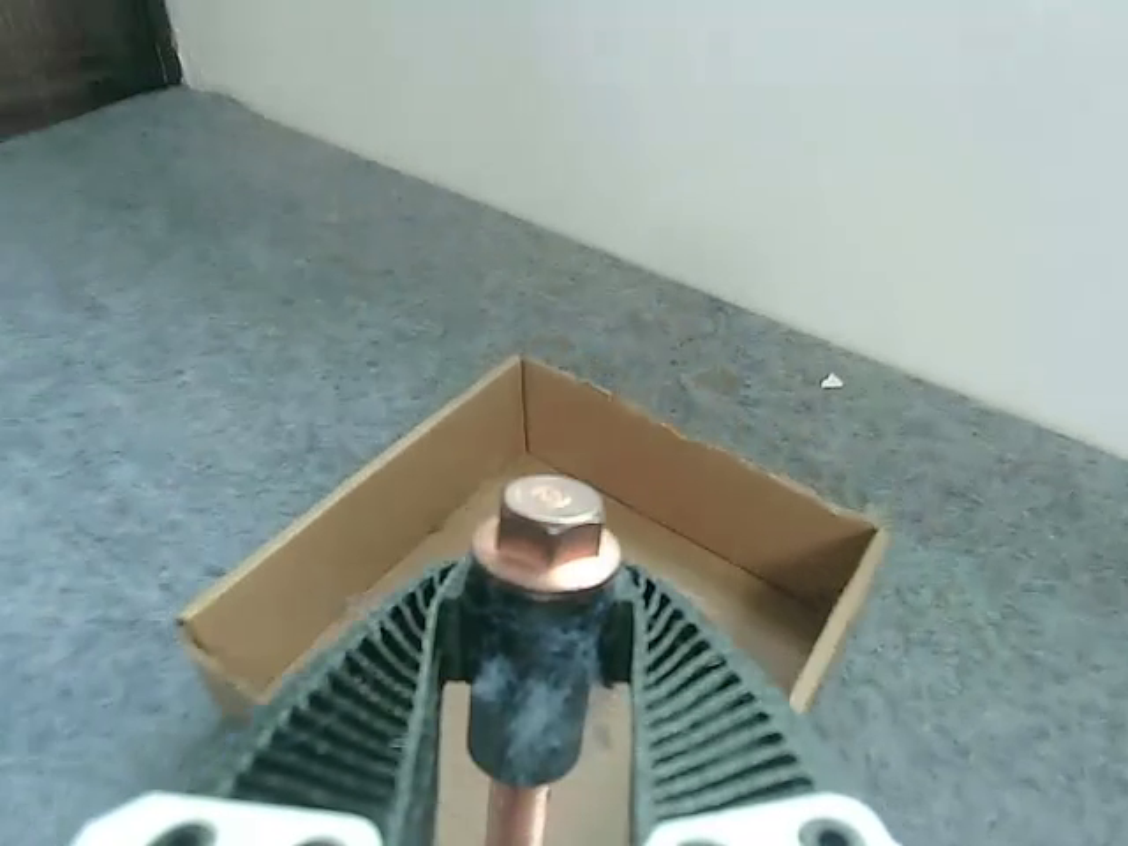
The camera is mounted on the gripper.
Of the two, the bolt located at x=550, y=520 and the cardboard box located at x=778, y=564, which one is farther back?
cardboard box
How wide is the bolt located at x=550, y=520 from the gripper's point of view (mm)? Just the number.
14
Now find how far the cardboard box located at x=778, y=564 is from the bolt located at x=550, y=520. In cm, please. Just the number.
20.3
